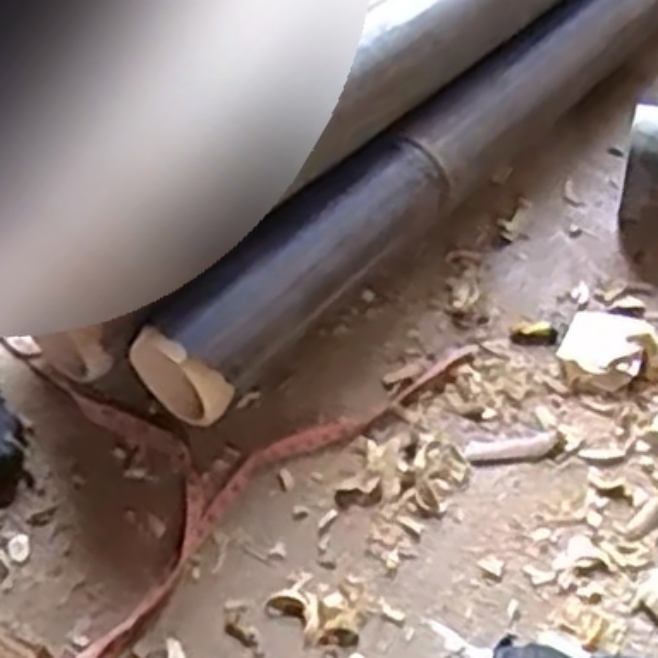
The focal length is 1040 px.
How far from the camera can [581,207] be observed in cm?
69.2

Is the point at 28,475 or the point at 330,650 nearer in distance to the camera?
the point at 330,650

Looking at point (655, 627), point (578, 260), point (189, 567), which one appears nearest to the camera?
point (655, 627)

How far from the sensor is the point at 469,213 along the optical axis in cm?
68.3

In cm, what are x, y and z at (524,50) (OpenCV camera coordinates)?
(12.9, -18.3, 66.2)

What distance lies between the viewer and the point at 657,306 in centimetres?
62.8

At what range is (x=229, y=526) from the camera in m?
0.570

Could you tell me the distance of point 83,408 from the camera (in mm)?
620

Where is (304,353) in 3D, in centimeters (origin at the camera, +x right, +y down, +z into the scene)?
(-1.4, 1.4, 63.4)

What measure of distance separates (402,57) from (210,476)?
261 millimetres

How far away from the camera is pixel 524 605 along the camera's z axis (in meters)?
0.524

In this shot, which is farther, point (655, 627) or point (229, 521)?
point (229, 521)

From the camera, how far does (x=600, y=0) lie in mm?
691

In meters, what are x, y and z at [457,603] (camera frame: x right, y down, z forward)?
(0.065, 0.136, 0.530)

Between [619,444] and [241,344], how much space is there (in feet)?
0.705

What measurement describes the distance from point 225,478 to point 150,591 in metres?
0.070

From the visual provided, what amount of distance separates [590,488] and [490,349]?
0.348 feet

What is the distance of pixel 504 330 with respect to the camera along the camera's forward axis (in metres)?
0.628

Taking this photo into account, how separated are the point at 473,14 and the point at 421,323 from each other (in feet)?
0.648

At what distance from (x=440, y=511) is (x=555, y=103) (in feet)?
1.013

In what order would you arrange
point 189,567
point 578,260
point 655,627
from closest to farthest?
point 655,627
point 189,567
point 578,260

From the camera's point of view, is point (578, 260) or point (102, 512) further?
point (578, 260)

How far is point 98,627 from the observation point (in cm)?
54.4
